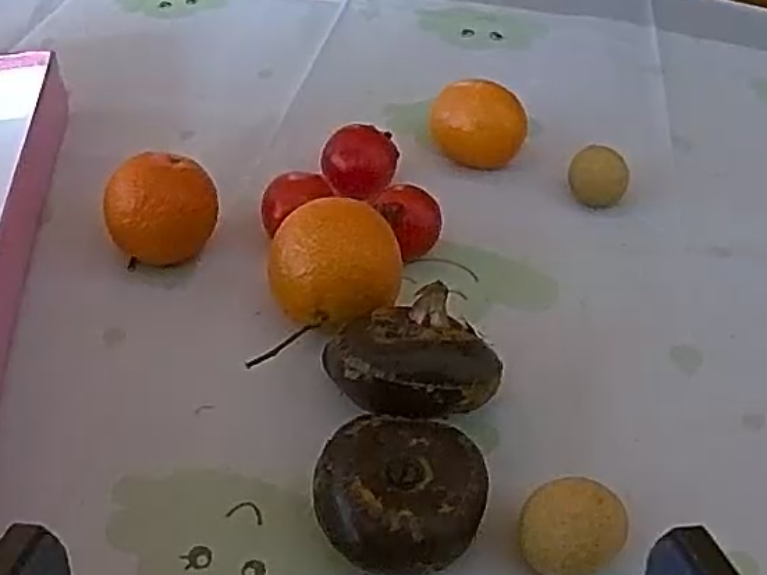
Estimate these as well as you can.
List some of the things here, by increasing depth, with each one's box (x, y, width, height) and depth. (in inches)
- dark brown water chestnut: [312, 415, 177, 160]; 7.8 in
- dark brown water chestnut: [323, 281, 180, 137]; 8.8 in
- red cherry tomato: [370, 184, 73, 79]; 11.2 in
- red cherry tomato: [259, 170, 75, 68]; 11.4 in
- red cherry tomato: [320, 124, 80, 76]; 12.2 in

